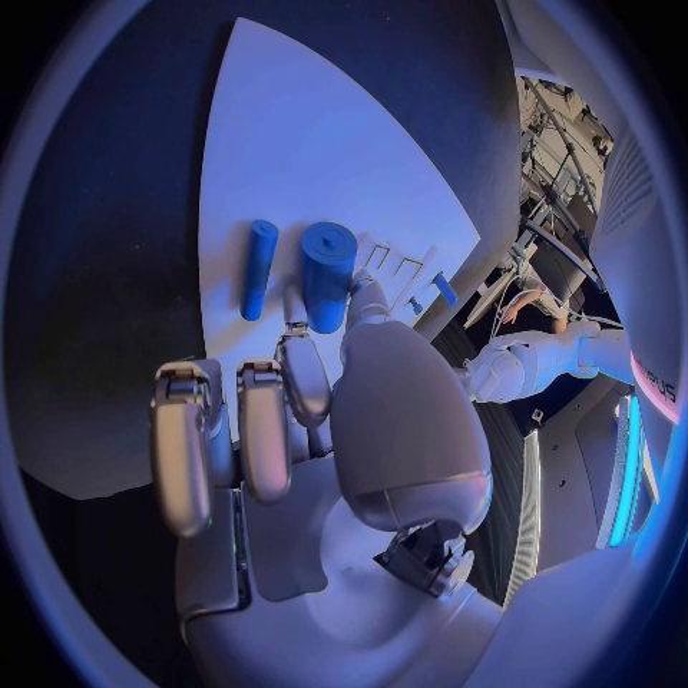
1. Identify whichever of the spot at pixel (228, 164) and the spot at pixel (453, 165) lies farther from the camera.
the spot at pixel (453, 165)
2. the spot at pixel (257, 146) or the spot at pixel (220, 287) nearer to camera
the spot at pixel (257, 146)
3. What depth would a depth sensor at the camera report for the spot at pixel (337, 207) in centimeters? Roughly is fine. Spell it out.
eleven centimetres
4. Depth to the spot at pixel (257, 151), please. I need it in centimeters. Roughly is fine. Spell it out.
six centimetres
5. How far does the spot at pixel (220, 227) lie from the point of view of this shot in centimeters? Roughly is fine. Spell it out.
eight centimetres
